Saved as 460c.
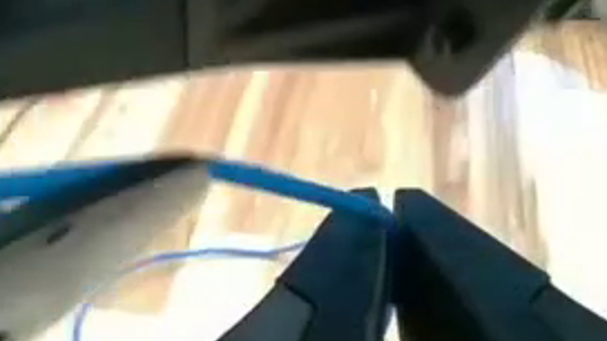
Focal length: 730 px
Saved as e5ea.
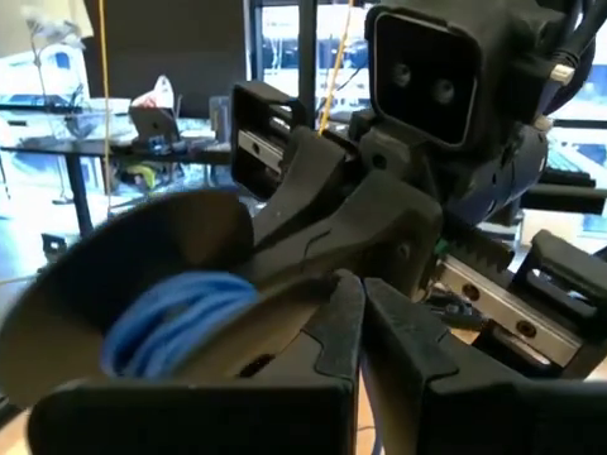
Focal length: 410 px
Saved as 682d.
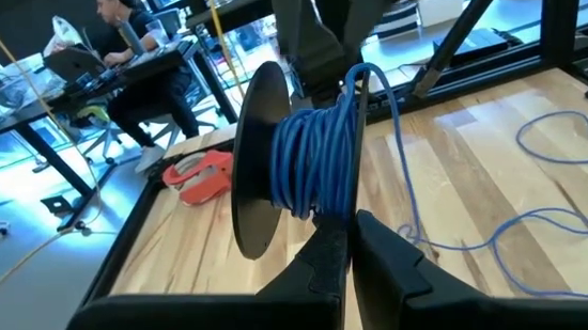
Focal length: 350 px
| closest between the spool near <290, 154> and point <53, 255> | The spool near <290, 154>. |
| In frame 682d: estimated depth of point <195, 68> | 218.6 cm. |
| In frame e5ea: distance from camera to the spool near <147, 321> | 10.2 cm. |
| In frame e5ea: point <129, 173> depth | 329.6 cm. |
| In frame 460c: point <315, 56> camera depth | 9.8 cm. |
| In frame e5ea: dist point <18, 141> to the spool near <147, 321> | 277.9 cm. |
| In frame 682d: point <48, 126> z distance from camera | 296.0 cm. |
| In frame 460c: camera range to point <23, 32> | 7.3 cm. |
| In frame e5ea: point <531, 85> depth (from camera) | 13.4 cm. |
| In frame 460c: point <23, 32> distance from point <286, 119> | 33.9 cm. |
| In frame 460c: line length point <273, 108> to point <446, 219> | 33.2 cm. |
